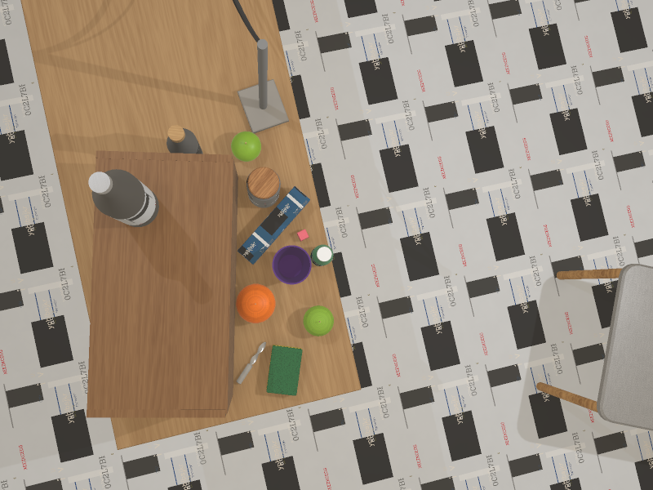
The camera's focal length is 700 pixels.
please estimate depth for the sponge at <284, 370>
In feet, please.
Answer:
4.9 feet
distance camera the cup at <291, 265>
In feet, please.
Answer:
5.0 feet
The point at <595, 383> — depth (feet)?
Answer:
7.7 feet
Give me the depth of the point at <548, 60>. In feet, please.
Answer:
7.9 feet
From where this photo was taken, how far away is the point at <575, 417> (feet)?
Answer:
7.7 feet
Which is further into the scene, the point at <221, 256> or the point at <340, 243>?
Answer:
the point at <340, 243>
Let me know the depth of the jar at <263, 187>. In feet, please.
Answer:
4.5 feet
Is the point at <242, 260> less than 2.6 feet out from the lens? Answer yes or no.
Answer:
no
